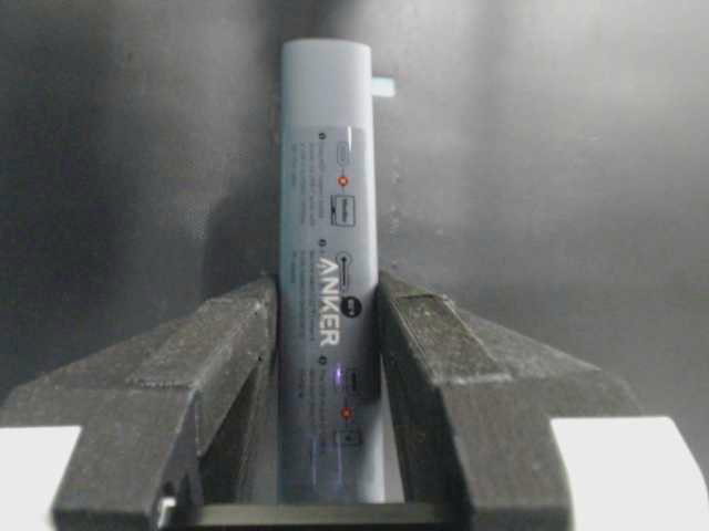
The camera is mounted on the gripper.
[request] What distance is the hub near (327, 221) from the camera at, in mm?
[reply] approximately 151 millimetres
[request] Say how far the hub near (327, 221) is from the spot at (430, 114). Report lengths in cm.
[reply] approximately 5.6 centimetres
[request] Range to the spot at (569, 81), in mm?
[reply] approximately 199 millimetres
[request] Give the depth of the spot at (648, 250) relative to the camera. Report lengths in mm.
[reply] approximately 199 millimetres
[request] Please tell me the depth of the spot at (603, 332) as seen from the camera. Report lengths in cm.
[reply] approximately 19.4 centimetres
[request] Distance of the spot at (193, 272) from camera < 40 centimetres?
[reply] yes
